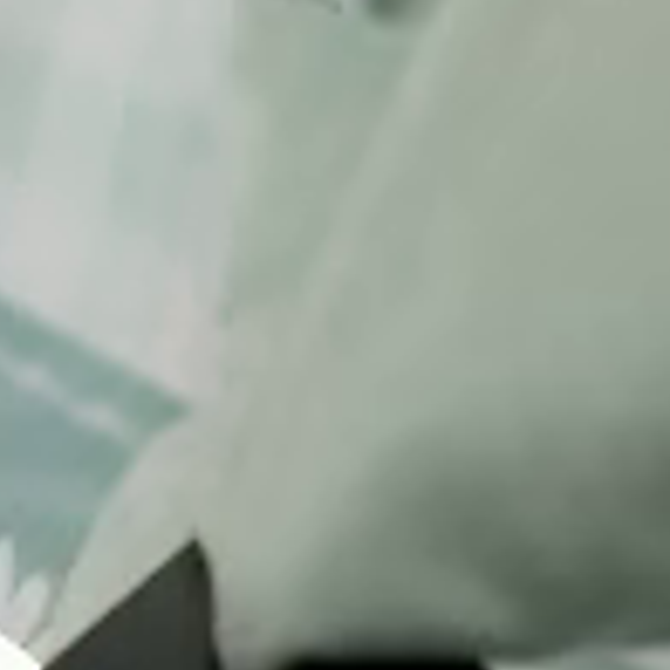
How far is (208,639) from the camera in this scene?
0.162 metres

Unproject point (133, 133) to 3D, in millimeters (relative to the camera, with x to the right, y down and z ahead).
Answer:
(-63, -63, 482)

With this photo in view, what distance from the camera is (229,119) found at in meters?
0.454

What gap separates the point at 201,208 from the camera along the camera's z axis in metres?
0.463

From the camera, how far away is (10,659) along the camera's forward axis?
1.723 ft

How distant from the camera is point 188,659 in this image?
153mm

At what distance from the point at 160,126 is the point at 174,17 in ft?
0.109

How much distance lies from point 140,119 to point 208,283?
5.9cm

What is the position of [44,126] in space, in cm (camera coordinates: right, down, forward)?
(-9.6, -6.9, 50.8)

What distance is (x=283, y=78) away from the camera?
0.439 meters

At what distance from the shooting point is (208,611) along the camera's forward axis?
0.556ft

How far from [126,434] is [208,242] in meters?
0.069

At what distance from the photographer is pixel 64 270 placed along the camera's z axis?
0.503 metres

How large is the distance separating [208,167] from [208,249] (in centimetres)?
2.4

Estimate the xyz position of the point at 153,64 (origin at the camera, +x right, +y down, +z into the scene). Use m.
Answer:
(-0.055, -0.083, 0.474)

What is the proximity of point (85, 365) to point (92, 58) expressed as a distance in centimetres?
9.8

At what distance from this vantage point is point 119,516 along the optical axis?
0.485m
